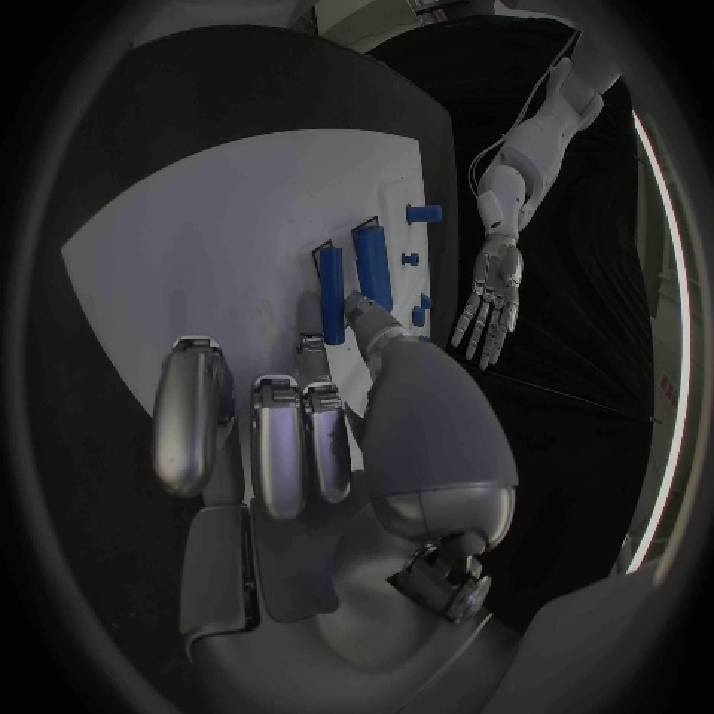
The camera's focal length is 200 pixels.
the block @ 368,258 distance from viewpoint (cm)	14
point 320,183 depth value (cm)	13
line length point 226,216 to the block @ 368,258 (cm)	10
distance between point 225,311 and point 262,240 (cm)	4
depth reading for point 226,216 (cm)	9
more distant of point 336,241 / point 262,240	point 336,241
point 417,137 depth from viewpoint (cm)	24
